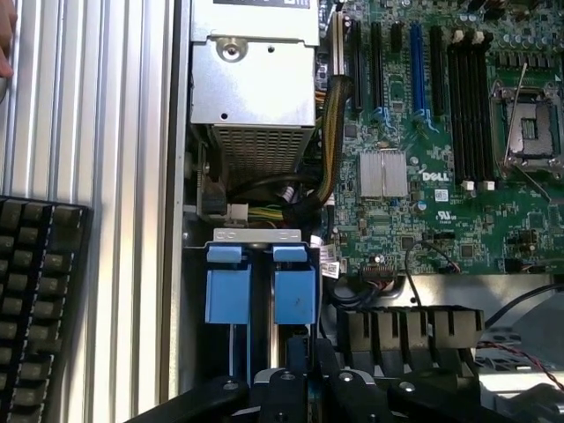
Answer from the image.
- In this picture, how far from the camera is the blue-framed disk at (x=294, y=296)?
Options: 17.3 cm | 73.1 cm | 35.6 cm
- 17.3 cm
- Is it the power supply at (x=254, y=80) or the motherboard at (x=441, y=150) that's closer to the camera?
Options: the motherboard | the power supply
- the power supply
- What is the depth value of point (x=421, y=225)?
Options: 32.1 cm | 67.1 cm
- 32.1 cm
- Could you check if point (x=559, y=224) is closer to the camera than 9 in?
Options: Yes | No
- No
